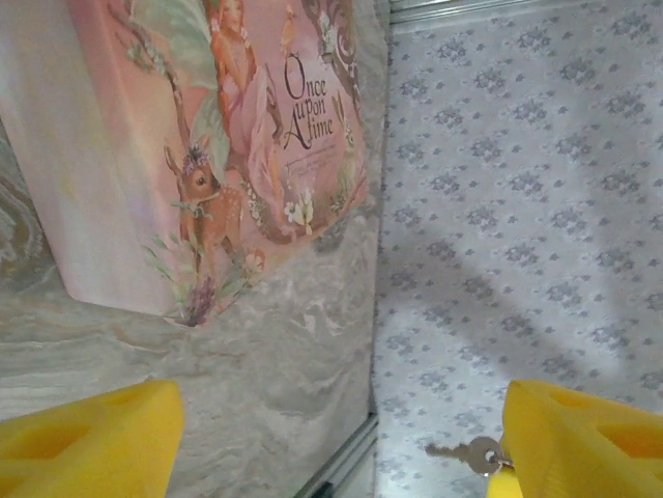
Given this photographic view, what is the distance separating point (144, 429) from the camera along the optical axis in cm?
7.7

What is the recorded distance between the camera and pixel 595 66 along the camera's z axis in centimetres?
61.9

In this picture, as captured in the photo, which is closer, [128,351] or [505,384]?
[128,351]

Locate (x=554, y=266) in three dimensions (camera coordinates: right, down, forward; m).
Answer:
(0.347, 0.026, 0.643)

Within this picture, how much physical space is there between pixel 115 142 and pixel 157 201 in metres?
0.027

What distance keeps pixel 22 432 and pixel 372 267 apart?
0.615 m

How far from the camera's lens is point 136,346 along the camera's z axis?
261 mm

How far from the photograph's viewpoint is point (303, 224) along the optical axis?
279mm

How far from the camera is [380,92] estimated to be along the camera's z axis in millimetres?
661

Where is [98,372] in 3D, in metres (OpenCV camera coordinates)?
(-0.141, 0.073, 0.238)

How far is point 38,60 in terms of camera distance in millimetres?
160

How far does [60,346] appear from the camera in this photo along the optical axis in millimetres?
217

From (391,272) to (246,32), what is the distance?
582 millimetres

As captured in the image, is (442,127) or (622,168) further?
(442,127)

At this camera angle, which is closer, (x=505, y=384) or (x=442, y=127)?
(x=505, y=384)

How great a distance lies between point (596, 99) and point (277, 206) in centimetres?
60.7

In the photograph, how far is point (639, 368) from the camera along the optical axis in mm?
596
